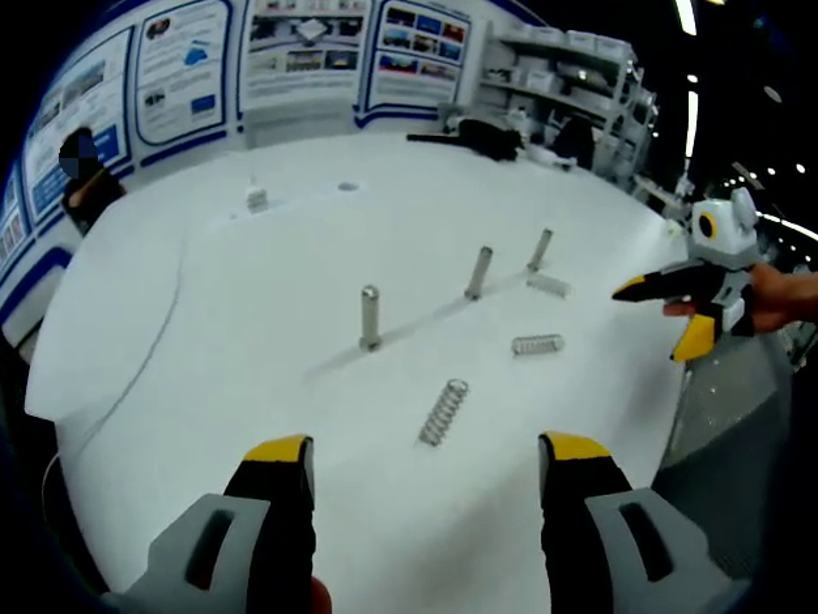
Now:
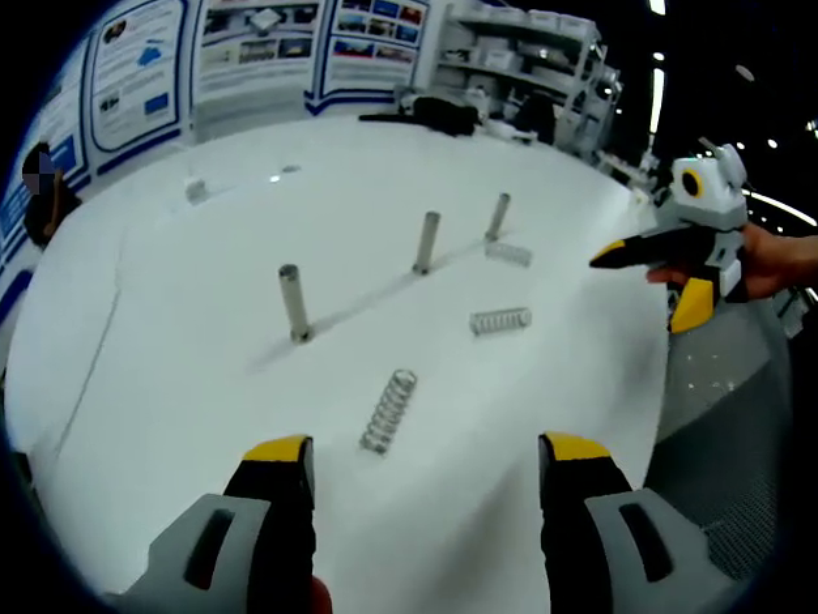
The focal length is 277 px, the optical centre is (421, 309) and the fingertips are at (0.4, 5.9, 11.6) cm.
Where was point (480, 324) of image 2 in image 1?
[520, 347]
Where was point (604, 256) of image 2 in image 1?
[625, 290]
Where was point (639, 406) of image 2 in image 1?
[647, 426]
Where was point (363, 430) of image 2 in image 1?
[422, 427]
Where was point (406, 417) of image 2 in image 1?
[458, 417]
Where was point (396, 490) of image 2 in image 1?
[445, 478]
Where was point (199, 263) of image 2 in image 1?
[264, 271]
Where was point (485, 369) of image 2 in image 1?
[522, 385]
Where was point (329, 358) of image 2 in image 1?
[392, 369]
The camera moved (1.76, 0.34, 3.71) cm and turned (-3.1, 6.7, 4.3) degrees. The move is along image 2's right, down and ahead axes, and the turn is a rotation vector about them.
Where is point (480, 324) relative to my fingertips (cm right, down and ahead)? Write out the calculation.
Same point in image 1: (520, 347)
Lens distortion: small
With the camera's turn undone = (520, 347) rotated by (3.1, -6.7, -4.3) degrees = (486, 325)
Disparity in x = 486 - 480 = 6 px, too small to triangulate
Estimated depth ~ 20.9 cm
Right of the camera = (x - centre x) * depth / focal length = (480 - 421) * 20.9 / 277 = 4.5 cm
Down from the camera = (y - centre y) * depth / focal length = (324 - 309) * 20.9 / 277 = 1.1 cm
Offset = (right, down, depth) - fingertips = (4.5, 1.1, 20.9) - (0.4, 5.9, 11.6) = (4.1, -4.8, 9.3) cm
Between the fingers? no
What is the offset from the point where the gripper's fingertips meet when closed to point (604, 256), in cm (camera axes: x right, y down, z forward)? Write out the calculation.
Same point in image 1: (625, 290)
Lens distortion: too large to triangulate
Estimated depth ~ 24.1 cm
Right of the camera ~ 19.1 cm
Down from the camera ~ -5.5 cm
Offset = (right, down, depth) - fingertips = (19.1, -5.5, 24.1) - (0.4, 5.9, 11.6) = (18.7, -11.4, 12.5) cm
Between the fingers? no
